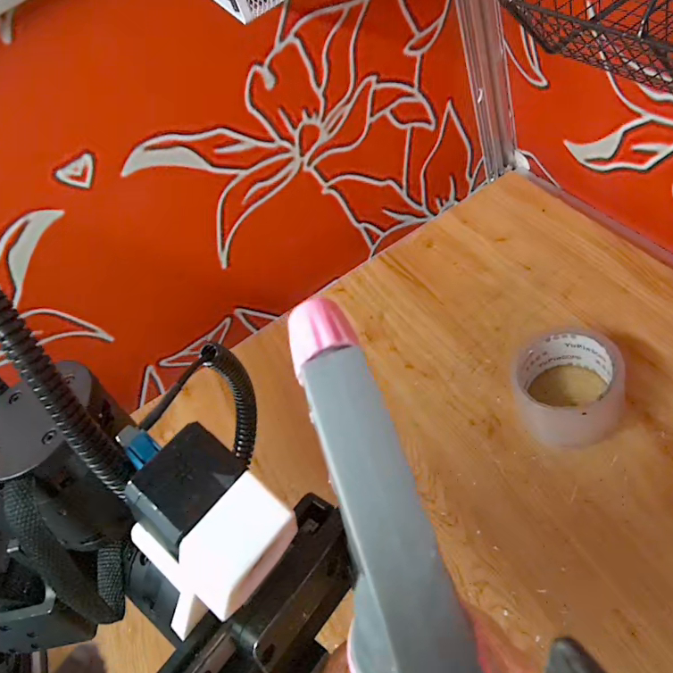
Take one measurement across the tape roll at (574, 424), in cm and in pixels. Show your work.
Physical size ~ 10.1 cm
Opposite edges: (568, 330), (568, 446)
Size in pixels = 446 - 330 = 116 px
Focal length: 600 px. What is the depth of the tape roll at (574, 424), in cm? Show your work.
Distance = focal length * physical size / size in pixels = 600 * 10.1 / 116 = 52.2 cm
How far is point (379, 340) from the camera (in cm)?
68.4
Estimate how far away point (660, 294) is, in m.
0.591
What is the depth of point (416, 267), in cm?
74.3
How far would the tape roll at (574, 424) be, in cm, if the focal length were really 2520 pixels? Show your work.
Distance = focal length * physical size / size in pixels = 2520 * 10.1 / 116 = 219.4 cm
